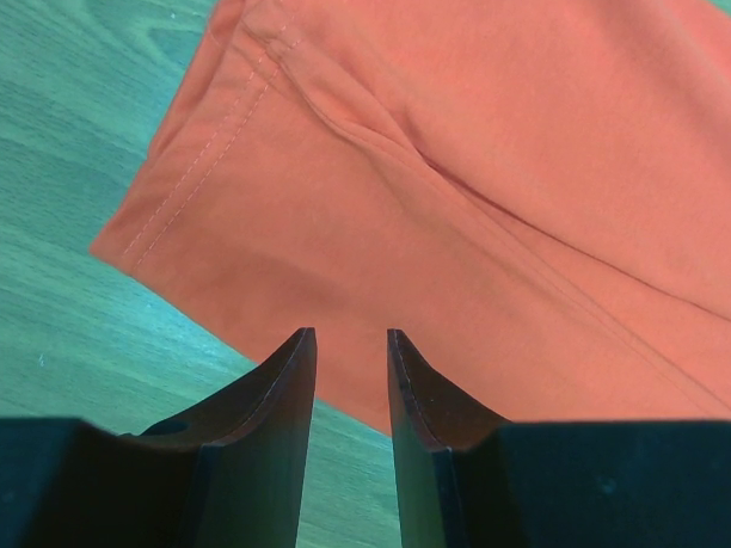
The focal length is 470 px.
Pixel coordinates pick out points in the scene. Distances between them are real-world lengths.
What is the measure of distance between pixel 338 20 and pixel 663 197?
0.154 metres

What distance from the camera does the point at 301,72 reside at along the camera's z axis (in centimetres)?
17.8

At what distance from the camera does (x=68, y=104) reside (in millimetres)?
177

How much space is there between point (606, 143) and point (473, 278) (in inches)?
3.09

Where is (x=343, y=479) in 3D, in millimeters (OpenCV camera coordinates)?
(-10, 94, 212)

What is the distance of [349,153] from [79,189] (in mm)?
106

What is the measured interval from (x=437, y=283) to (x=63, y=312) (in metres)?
0.154

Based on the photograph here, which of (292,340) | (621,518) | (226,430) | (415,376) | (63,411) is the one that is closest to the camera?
(621,518)

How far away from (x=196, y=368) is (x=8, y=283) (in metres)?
0.080

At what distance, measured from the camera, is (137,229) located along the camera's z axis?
185mm

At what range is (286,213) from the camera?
0.619 ft

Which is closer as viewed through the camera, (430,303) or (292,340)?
(292,340)

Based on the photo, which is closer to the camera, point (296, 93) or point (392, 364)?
point (392, 364)

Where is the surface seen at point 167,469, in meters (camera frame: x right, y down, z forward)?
(-0.019, 0.019, 0.045)

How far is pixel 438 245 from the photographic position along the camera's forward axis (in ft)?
0.641

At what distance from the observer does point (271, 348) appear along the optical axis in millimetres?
198

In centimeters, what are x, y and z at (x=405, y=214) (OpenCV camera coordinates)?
(1.6, -2.4, 19.2)

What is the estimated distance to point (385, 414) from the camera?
20.6 cm

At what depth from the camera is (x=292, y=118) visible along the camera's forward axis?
182 millimetres

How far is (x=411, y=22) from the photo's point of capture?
0.589ft

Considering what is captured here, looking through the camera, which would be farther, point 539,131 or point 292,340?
point 539,131

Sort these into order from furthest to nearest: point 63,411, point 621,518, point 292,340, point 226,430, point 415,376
point 63,411, point 292,340, point 415,376, point 226,430, point 621,518

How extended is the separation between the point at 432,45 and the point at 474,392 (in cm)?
14.6
